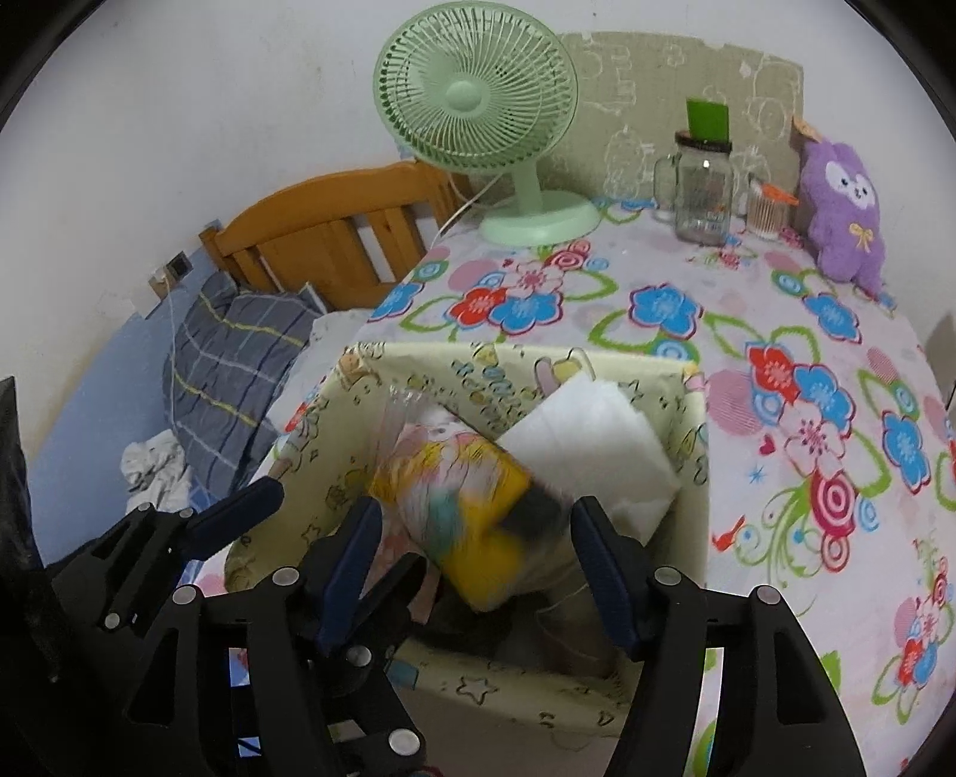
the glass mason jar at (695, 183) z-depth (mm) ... 307
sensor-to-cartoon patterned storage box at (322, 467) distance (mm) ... 191
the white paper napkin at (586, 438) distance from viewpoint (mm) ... 140
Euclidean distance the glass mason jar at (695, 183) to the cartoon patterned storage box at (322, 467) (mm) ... 460
